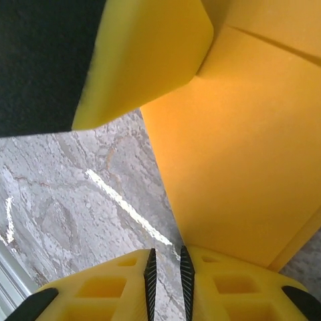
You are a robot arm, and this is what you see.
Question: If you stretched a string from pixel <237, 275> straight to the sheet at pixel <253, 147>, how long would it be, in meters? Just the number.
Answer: 0.035

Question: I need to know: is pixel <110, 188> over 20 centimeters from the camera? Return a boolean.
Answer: False

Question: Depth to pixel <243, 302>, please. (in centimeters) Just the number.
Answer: 5.8

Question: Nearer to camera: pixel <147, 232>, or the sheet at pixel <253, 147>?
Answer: sheet at pixel <253, 147>

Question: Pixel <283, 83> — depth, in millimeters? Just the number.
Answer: 61

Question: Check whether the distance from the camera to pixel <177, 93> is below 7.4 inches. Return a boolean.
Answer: True

